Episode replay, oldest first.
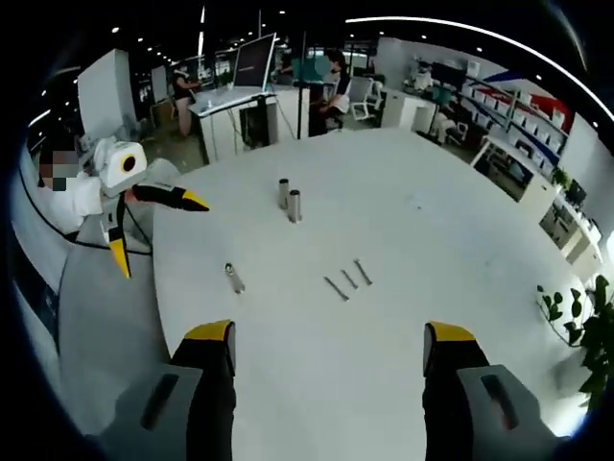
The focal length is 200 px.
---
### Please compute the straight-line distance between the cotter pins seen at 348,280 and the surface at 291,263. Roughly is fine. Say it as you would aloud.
ten centimetres

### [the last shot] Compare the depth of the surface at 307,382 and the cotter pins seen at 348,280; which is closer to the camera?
the surface at 307,382

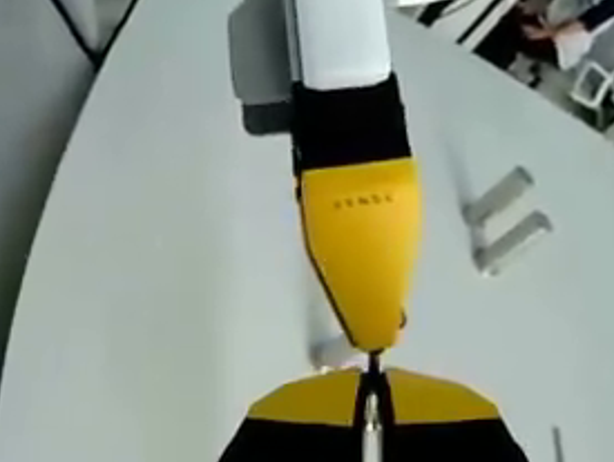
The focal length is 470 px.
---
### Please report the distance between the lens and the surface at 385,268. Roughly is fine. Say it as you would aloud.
eleven centimetres

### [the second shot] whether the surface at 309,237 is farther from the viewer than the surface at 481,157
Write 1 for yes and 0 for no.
0

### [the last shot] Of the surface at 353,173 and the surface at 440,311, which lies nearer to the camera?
the surface at 353,173

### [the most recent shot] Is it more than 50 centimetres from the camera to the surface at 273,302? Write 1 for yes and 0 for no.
0

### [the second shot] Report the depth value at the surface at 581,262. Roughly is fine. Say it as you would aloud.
forty-five centimetres

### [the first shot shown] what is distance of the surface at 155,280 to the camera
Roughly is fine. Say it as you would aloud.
twenty-eight centimetres

